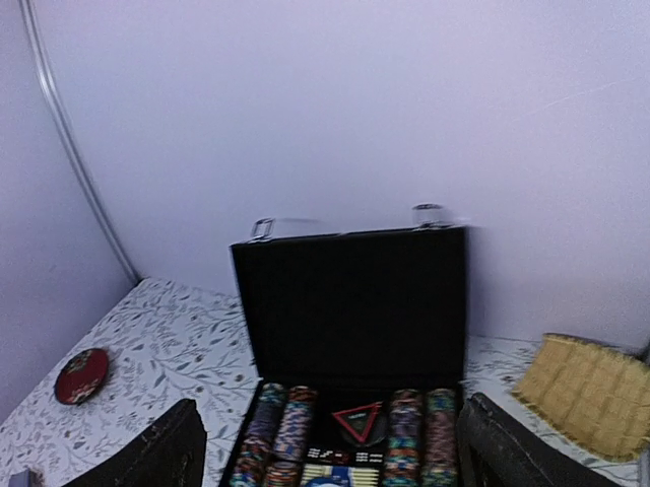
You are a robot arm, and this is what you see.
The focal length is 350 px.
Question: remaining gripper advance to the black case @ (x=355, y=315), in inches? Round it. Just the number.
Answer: 11

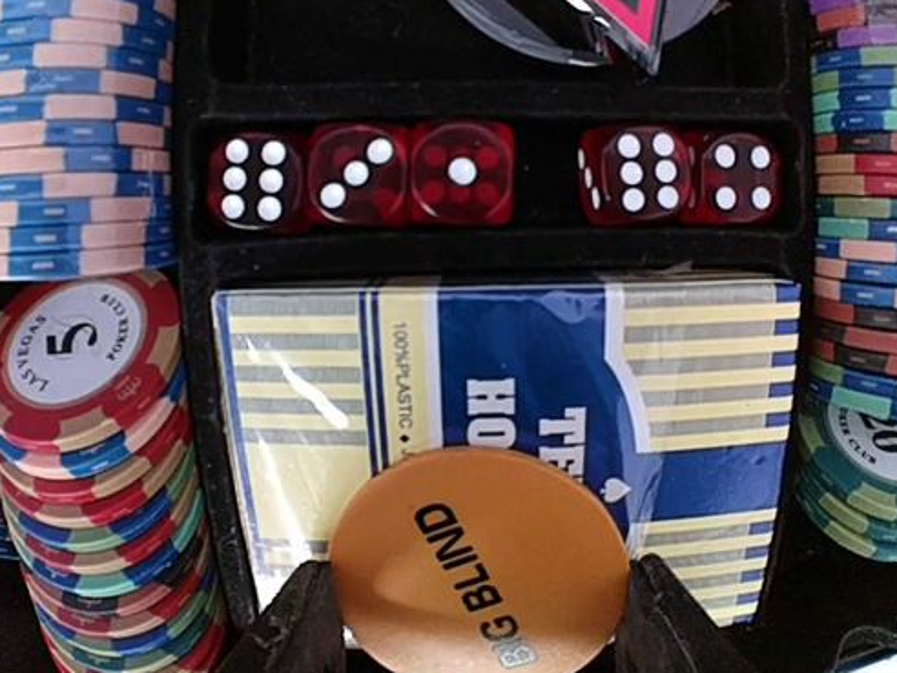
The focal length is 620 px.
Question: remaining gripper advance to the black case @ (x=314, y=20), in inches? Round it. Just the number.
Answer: 2

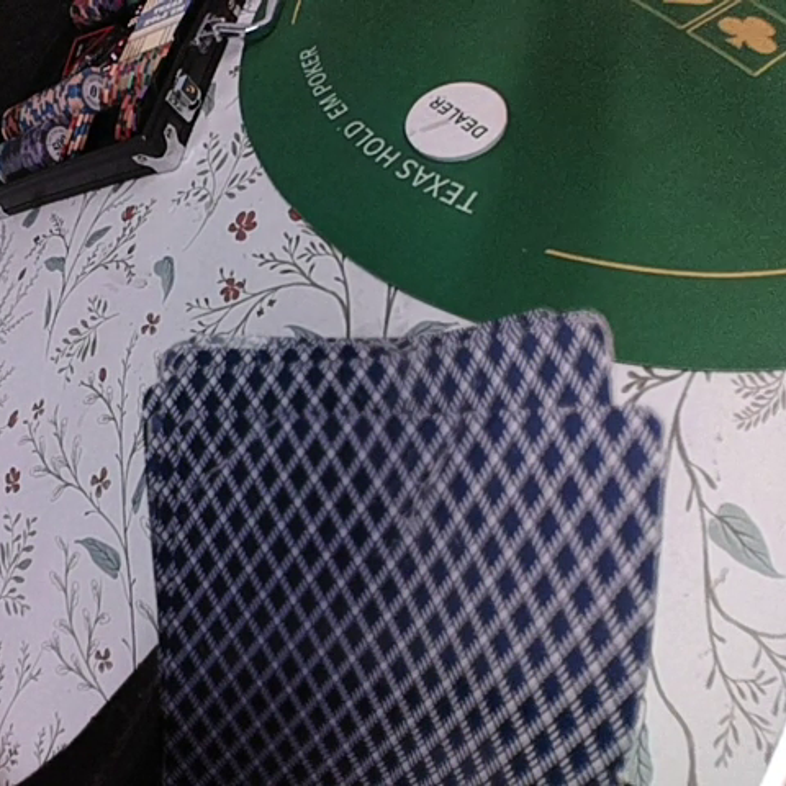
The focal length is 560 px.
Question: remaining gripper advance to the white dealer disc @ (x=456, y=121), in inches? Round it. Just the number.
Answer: 8

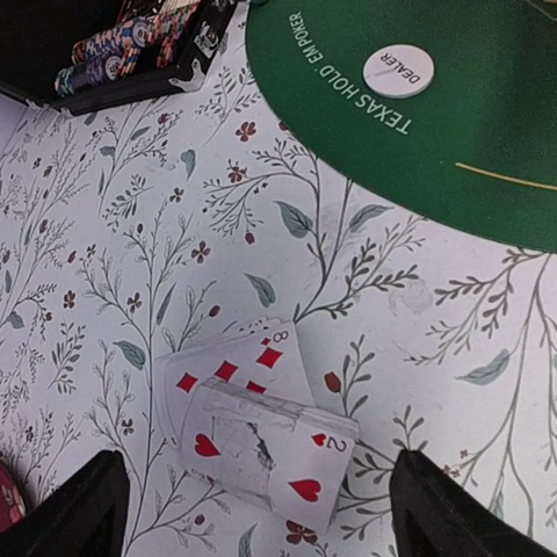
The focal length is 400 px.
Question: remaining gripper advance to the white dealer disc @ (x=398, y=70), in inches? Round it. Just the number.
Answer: 8

